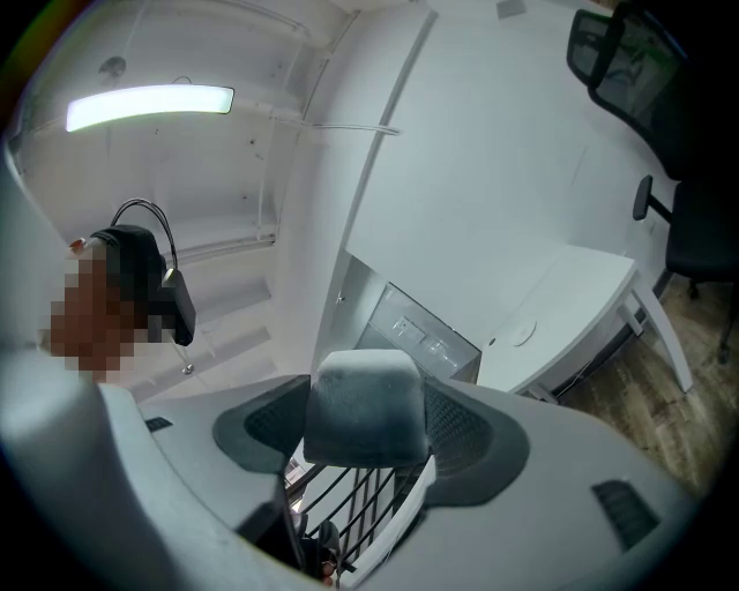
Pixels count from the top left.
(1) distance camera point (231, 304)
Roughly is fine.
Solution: The depth is 2.7 m.
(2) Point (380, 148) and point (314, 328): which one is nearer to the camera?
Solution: The closer one is point (380, 148).
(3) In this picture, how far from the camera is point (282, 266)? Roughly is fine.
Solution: Close to 2.5 m.
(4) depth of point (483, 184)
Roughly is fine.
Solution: It's 0.8 m away.
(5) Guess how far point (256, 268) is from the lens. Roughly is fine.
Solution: It's roughly 2.6 m from the lens.
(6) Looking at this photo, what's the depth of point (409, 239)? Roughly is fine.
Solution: Roughly 1.2 m.
